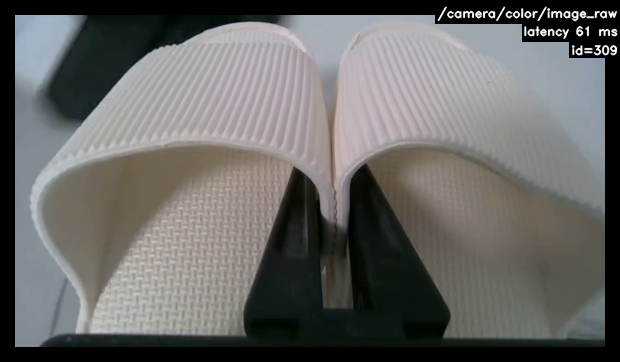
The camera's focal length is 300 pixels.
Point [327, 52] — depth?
about 12.2 in
